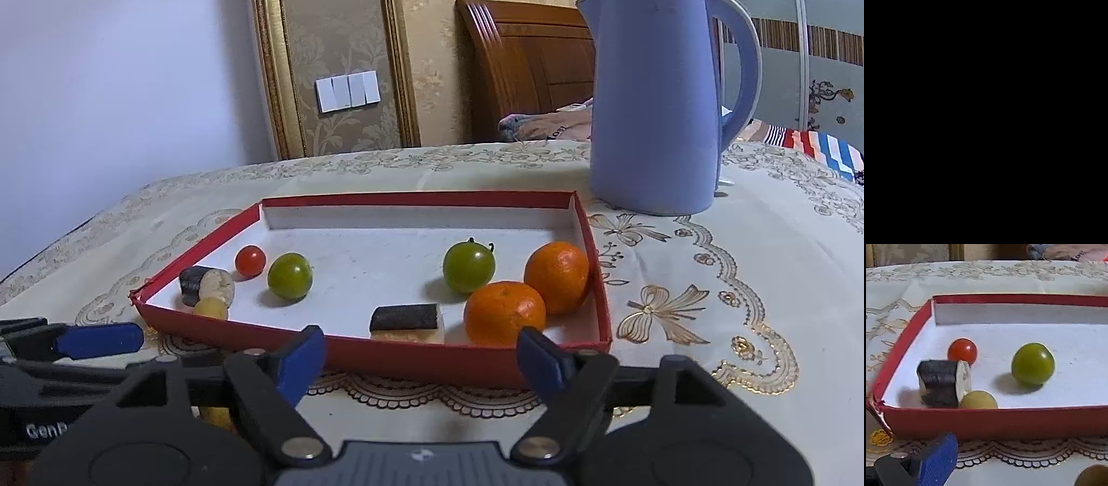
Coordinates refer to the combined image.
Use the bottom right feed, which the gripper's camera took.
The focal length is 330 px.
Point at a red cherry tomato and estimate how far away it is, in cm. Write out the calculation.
Position in the image: (962, 350)
Edge pixels: (948, 347), (977, 353)
Size in pixels = sqrt((977 - 948)^2 + (353 - 347)^2) = 30 px
True size: about 2.5 cm
Distance = focal length * true size / size in pixels = 330 * 2.5 / 30 = 27.5 cm
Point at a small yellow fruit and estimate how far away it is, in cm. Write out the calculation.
Position in the image: (978, 399)
Edge pixels: (962, 400), (995, 400)
Size in pixels = 995 - 962 = 33 px
True size: about 2.2 cm
Distance = focal length * true size / size in pixels = 330 * 2.2 / 33 = 22.0 cm
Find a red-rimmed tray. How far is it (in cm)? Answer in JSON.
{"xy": [1038, 420], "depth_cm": 19.6}
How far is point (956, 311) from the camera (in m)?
0.35
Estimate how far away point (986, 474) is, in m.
0.19
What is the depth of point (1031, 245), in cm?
116.9
